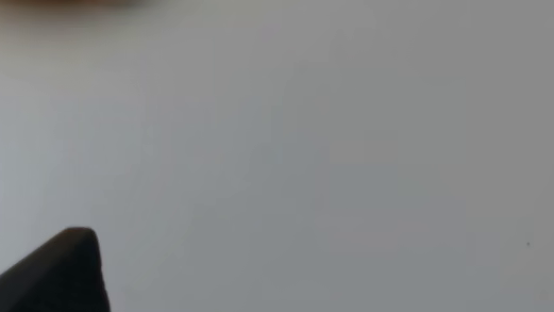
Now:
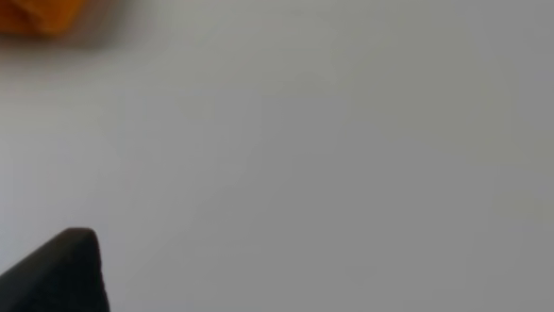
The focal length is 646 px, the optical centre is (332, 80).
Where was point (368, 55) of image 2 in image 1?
[402, 15]
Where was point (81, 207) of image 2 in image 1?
[113, 167]
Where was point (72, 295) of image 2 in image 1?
on the gripper
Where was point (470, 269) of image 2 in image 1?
[507, 237]
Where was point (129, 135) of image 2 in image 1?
[160, 96]
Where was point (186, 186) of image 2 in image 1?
[218, 148]
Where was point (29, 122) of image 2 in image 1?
[60, 82]
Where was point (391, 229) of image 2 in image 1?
[426, 195]
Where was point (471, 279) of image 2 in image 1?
[508, 247]
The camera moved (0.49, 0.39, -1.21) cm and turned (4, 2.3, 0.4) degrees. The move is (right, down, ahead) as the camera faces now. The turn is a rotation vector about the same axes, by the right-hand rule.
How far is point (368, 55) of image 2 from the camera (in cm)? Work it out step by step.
Match in image 1: (402, 15)
Lens distortion: small
Corrected for the turn = (402, 15) rotated by (-4, -2.3, -0.4) degrees = (375, 60)
Disparity in x = 375 − 368 = 7 px, too small to triangulate
Estimated depth ≈ 49.7 cm
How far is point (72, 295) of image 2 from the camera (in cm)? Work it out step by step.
Match in image 1: it moves with the camera, so can't triangulate
Estimated depth ≈ 11.4 cm
